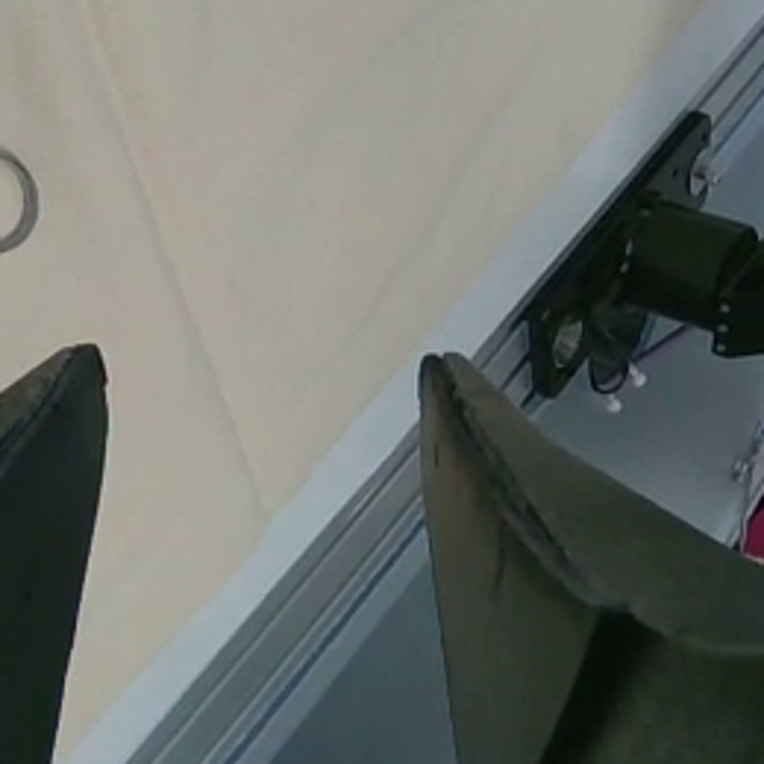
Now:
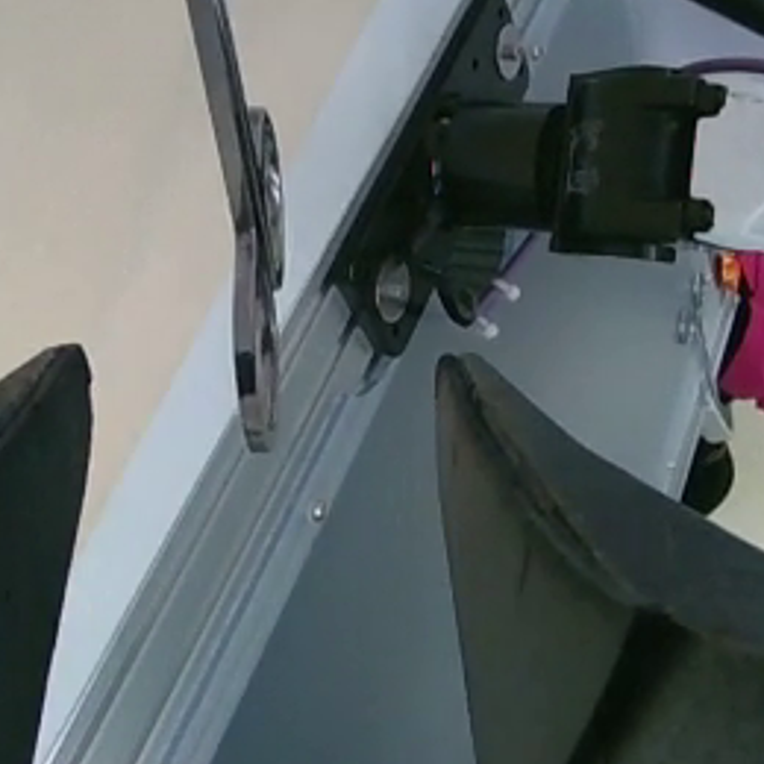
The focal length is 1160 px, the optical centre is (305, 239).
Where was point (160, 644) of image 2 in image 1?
[329, 569]
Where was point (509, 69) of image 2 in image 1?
[696, 186]
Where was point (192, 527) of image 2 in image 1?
[380, 479]
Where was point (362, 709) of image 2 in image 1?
[430, 695]
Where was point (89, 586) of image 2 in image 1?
[307, 496]
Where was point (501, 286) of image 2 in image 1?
[631, 371]
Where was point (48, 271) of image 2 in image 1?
[371, 228]
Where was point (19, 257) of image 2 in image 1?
[359, 209]
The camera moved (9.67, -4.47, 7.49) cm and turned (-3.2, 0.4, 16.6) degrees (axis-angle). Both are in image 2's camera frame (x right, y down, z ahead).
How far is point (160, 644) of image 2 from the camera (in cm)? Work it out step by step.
In image 1: (329, 569)
Lens distortion: small
Without the rotation = (329, 569) rotated by (3.2, -0.4, -16.6) degrees = (403, 482)
Shift in x = 403 - 160 = 243 px
Pixels from centre = 403 - 305 = 98 px
Depth = (focal length · move right - pixels from centre · move ahead) / shift = (1160 · 9.67 - 98 · 7.49) / 243 = (11217.2 - 734.02) / 243 = 10483.18 / 243 = 43.1 cm
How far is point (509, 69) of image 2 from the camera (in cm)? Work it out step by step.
In image 1: (696, 186)
Lens distortion: small
Without the rotation = (696, 186) rotated by (3.2, -0.4, -16.6) degrees = (649, 13)
Shift in x = 649 - 509 = 140 px
Pixels from centre = 649 - 305 = 344 px
Depth = (focal length · move right - pixels from centre · move ahead) / shift = (1160 · 9.67 - 344 · 7.49) / 140 = (11217.2 - 2576.56) / 140 = 8640.64 / 140 = 61.7 cm
